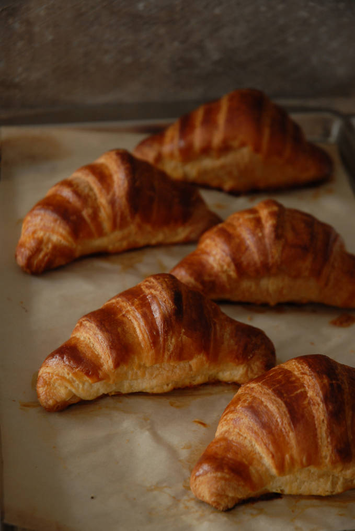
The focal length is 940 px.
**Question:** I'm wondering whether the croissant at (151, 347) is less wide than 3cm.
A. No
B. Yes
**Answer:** A

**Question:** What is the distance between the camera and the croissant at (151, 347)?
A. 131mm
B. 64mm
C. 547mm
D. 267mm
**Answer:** C

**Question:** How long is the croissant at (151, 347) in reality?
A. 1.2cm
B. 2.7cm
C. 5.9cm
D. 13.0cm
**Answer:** D

